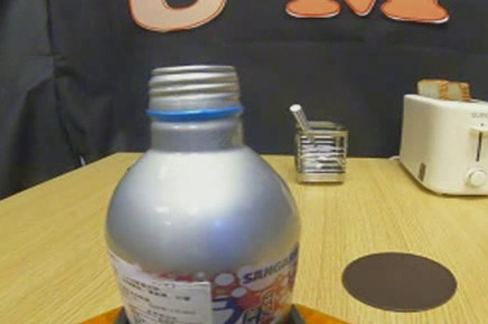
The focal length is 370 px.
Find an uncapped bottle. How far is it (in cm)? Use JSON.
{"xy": [204, 239], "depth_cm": 10.3}
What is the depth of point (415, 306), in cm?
21.8
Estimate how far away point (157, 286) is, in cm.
11.1
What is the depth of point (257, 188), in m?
0.11
